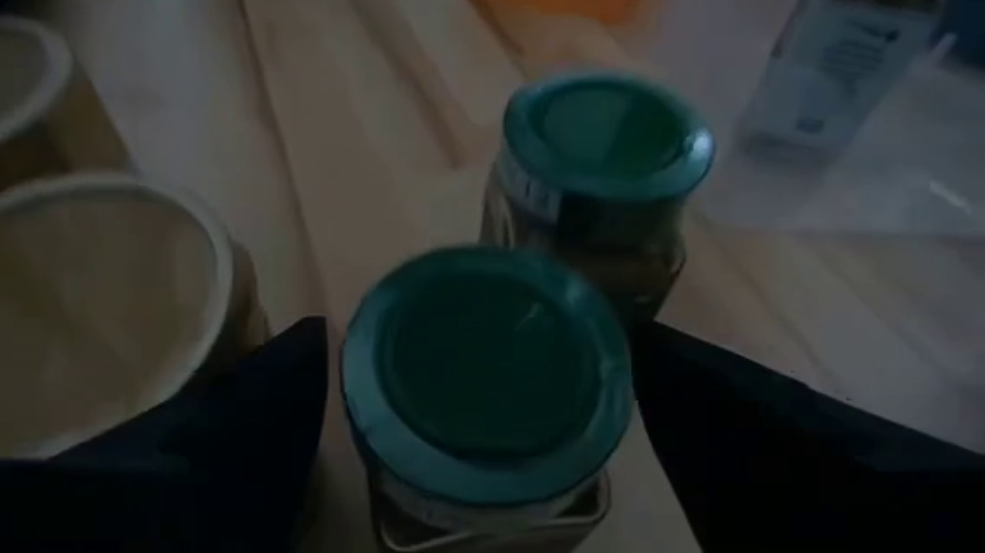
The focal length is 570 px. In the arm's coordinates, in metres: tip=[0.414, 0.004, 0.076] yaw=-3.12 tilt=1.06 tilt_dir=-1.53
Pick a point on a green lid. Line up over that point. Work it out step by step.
Green lid: at (486, 368)
Where the gripper would land: (489, 340)
Gap right in the image ≈ -0.002 m
Gap up in the image ≈ -0.016 m
Image right, in the arm's axes = (cos(yaw), sin(yaw)) = (cos(-3.12), sin(-3.12)) = (-1.000, -0.022)
Image up, in the arm's axes = (-sin(yaw), cos(yaw)) = (0.022, -1.000)
Move = gap right × image right + gap up × image up = -0.002 × (-1.000, -0.022) + (-0.016) × (0.022, -1.000) = (0.002, 0.016) m
Target = tip + move = (0.414, 0.004) + (0.002, 0.016) = (0.416, 0.020) m
Length of the move = √(0.002² + 0.016²) = 0.016 m
Already lined up (within 0.02 m)? 0.016 < 0.02, so yes
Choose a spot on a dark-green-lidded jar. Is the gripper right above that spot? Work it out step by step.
Dark-green-lidded jar: at (609, 146)
Where the gripper would land: (489, 340)
Gap right in the image ≈ 0.027 m
Gap up in the image ≈ 0.035 m
Image right, in the arm's axes = (cos(yaw), sin(yaw)) = (cos(-3.12), sin(-3.12)) = (-1.000, -0.022)
Image up, in the arm's axes = (-sin(yaw), cos(yaw)) = (0.022, -1.000)
Move = gap right × image right + gap up × image up = 0.027 × (-1.000, -0.022) + 0.035 × (0.022, -1.000) = (-0.026, -0.036) m
Target = tip + move = (0.414, 0.004) + (-0.026, -0.036) = (0.388, -0.032) m
Length of the move = √((-0.026)² + (-0.036)²) = 0.044 m
Lined up (within 0.02 m)? 0.044 ≥ 0.02, so no
